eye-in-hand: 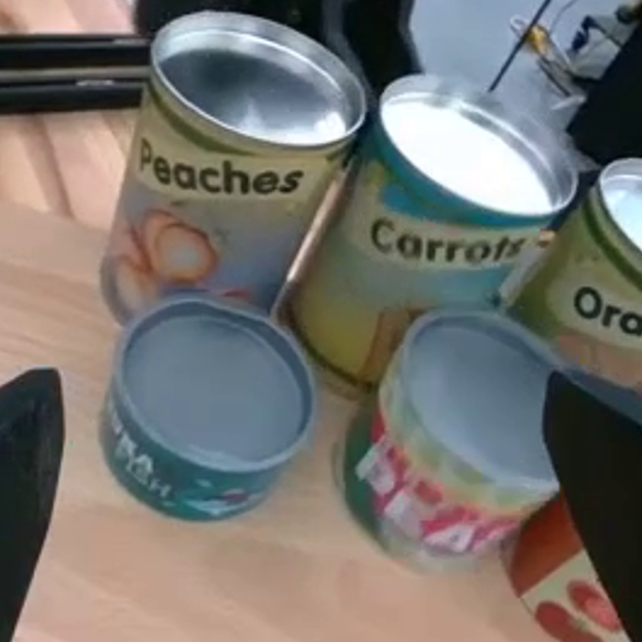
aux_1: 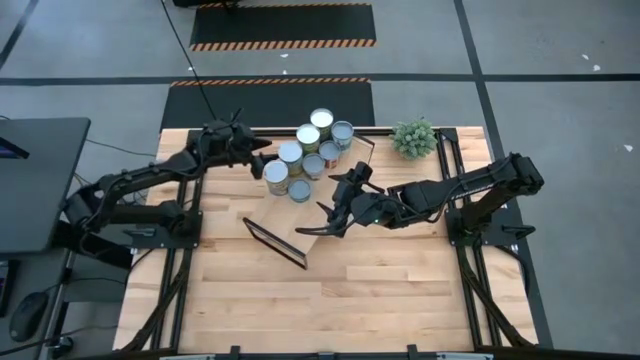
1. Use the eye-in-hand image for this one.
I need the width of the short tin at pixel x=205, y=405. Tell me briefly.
Something like 6.0 centimetres.
